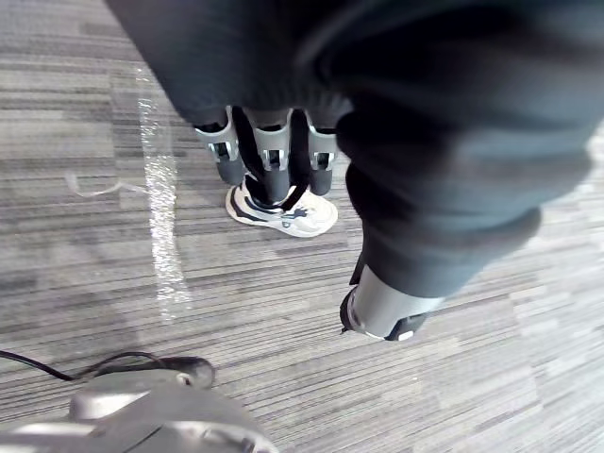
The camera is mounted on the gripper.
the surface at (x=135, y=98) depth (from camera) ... 546 mm
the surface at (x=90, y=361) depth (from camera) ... 458 mm
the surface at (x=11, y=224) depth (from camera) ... 457 mm
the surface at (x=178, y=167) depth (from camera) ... 554 mm
